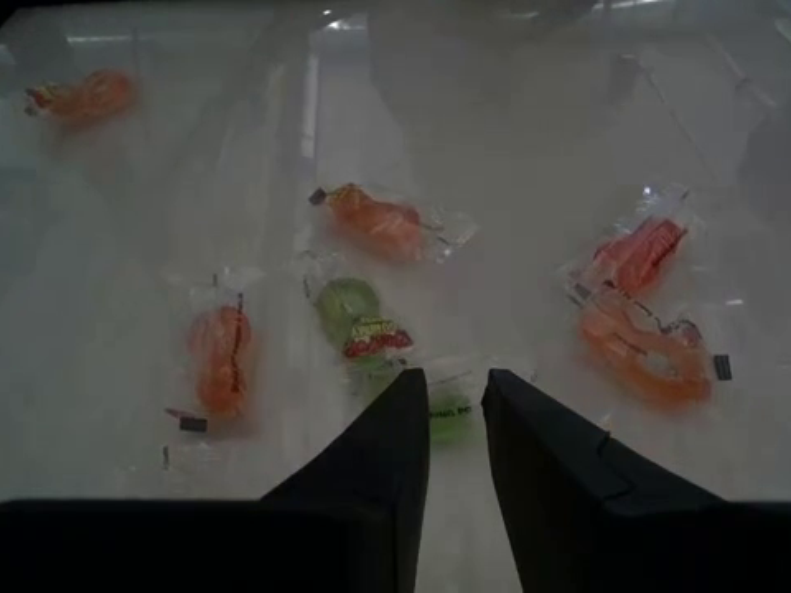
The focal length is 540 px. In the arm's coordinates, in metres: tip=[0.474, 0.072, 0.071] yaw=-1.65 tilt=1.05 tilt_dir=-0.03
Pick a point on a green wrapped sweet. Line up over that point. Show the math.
Green wrapped sweet: at (348, 313)
Going straight down, the gripper lands at: (463, 509)
Gap right in the image ~ -0.041 m
Gap up in the image ~ 0.074 m
Image right, in the arm's axes = (cos(yaw), sin(yaw)) = (cos(-1.65), sin(-1.65)) = (-0.079, -0.997)
Image up, in the arm's axes = (-sin(yaw), cos(yaw)) = (0.997, -0.079)
Move = gap right * image right + gap up * image up = -0.041 * (-0.079, -0.997) + 0.074 * (0.997, -0.079) = (0.077, 0.035) m
Goal = tip + move = (0.474, 0.072) + (0.077, 0.035) = (0.551, 0.107) m
Length of the move = sqrt(0.077**2 + 0.035**2) = 0.085 m
Already lined up (within 0.02 m)? 0.085 >= 0.02, so no
